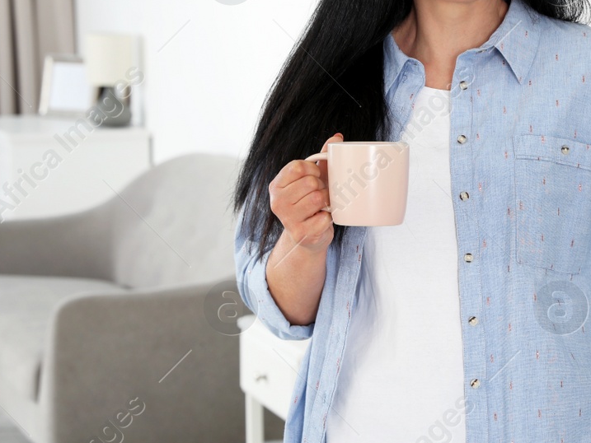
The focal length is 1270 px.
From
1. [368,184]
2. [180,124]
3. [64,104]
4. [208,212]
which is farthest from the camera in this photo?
[64,104]

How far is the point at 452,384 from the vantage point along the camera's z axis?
4.25 feet

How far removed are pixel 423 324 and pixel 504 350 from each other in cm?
9

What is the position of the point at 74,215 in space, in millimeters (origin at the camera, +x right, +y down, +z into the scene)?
(-704, -22, 4146)

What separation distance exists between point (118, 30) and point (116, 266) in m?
1.31

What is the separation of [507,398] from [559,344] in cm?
8

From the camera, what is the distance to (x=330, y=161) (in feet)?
4.00

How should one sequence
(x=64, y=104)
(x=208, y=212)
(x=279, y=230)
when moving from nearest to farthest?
(x=279, y=230) < (x=208, y=212) < (x=64, y=104)

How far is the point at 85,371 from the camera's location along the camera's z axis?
9.87 ft

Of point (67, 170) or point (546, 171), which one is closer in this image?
point (546, 171)

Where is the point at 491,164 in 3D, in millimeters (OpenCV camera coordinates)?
(202, -59, 1298)

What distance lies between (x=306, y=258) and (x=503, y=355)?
227mm

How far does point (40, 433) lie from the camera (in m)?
3.09

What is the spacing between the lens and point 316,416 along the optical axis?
52.8 inches

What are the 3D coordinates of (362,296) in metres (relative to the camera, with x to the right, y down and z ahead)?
(0.07, 0.08, 1.35)

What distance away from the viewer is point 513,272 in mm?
1281

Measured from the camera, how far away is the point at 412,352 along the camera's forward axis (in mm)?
1307

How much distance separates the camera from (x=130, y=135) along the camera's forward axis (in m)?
4.59

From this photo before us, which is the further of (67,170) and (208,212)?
(67,170)

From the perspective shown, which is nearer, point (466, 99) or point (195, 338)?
point (466, 99)

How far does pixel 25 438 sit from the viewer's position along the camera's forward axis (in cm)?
390

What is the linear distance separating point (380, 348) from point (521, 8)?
15.6 inches

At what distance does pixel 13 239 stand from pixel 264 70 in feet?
3.36
